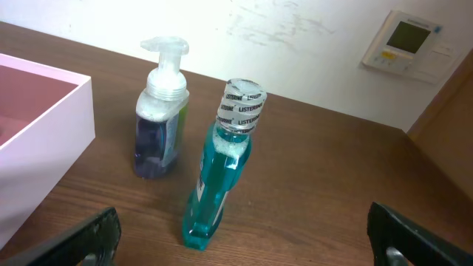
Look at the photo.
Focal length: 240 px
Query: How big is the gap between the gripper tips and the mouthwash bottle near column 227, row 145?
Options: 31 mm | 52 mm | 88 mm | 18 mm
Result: 88 mm
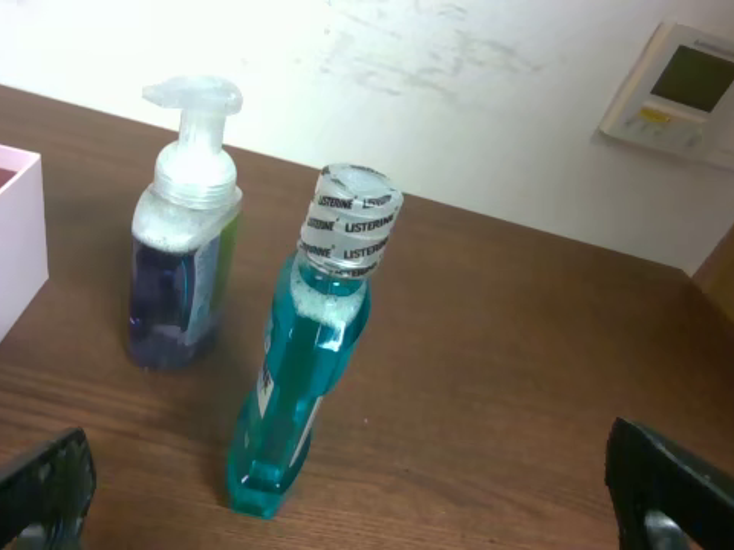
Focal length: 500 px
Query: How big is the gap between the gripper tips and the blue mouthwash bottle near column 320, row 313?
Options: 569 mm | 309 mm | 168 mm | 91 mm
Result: 91 mm
